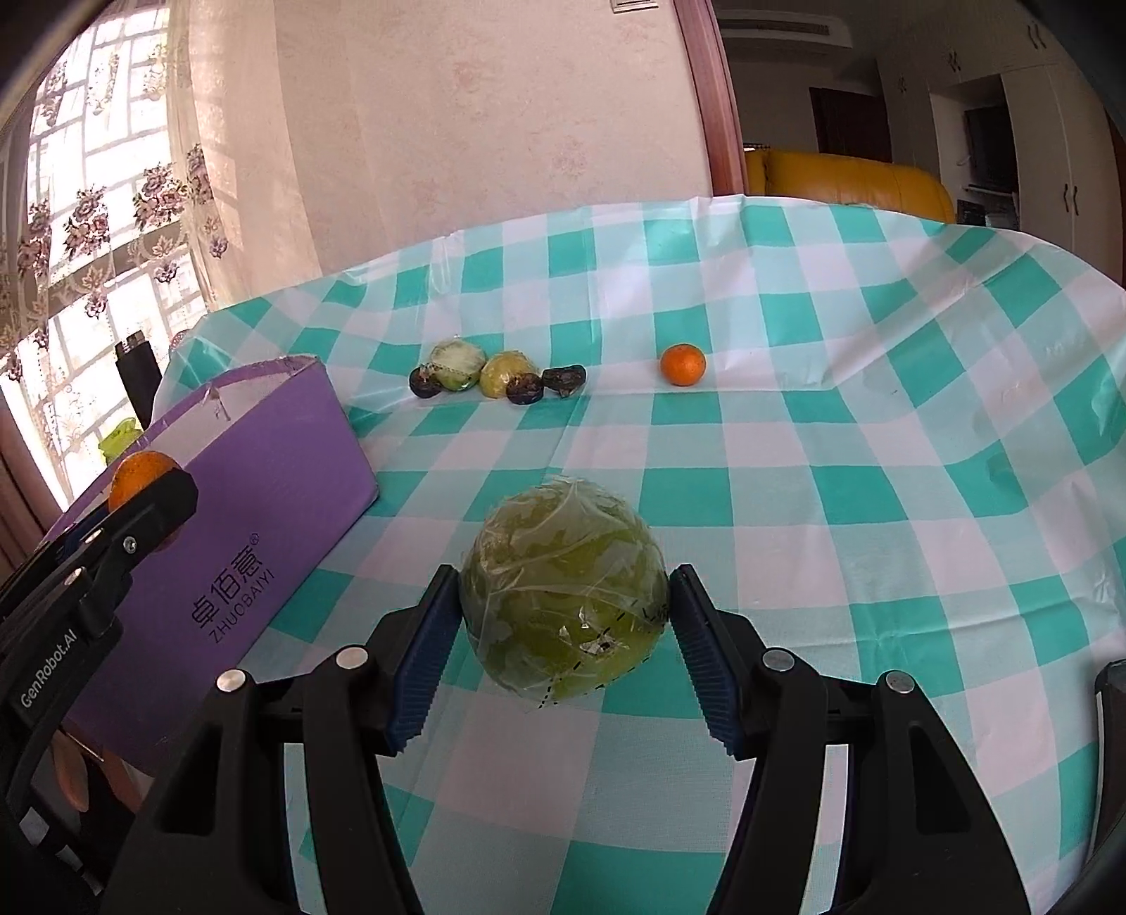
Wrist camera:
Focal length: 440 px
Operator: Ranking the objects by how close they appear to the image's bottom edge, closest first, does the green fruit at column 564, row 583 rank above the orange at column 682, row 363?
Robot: yes
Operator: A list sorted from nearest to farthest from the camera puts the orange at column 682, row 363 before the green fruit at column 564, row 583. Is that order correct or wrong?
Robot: wrong
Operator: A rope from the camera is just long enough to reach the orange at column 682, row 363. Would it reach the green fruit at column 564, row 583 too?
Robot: yes
